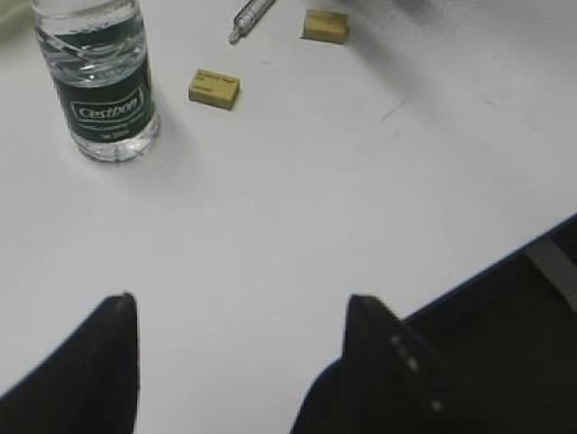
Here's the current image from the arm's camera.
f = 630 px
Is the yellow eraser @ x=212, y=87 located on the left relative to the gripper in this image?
yes
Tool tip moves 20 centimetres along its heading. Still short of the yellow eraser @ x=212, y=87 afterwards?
yes
